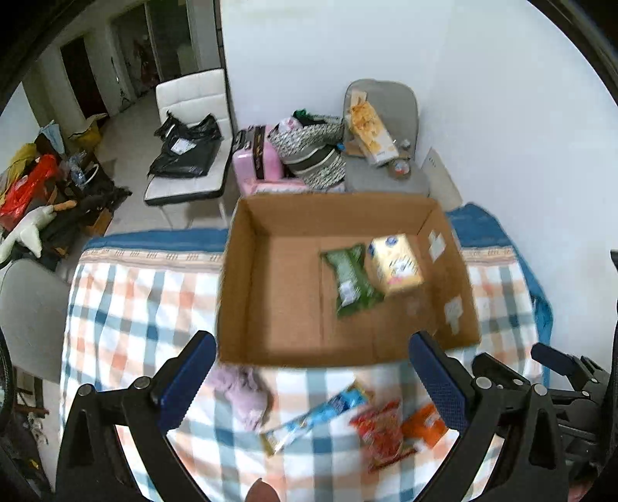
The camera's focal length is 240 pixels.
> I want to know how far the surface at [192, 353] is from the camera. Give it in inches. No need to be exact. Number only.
3
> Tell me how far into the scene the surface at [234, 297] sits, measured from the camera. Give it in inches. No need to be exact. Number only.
12
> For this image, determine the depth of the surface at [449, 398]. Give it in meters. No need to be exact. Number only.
0.06
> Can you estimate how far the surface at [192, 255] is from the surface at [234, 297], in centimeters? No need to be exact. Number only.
17
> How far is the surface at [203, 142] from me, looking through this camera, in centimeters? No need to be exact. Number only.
100
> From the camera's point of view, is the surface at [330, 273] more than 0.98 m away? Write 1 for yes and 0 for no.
0
